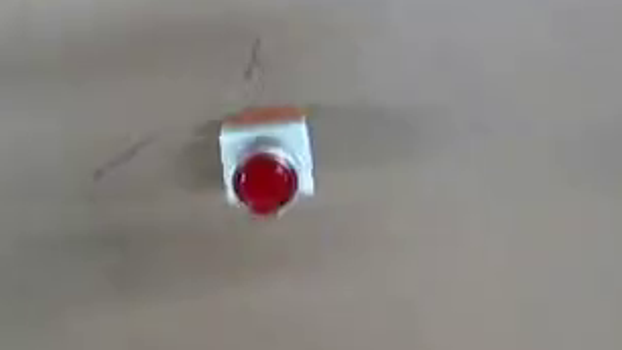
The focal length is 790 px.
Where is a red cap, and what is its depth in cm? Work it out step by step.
Position in the image: (263, 176)
Endpoints: (241, 200), (290, 163)
Size in the image = sqrt((290 - 241)^2 + (200 - 163)^2) = 61 px
True size ≈ 2.4 cm
Depth = focal length * true size / size in the image = 790 * 2.4 / 61 = 31.1 cm
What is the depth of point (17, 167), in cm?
37.6
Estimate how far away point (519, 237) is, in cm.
38.5
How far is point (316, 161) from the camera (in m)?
0.38
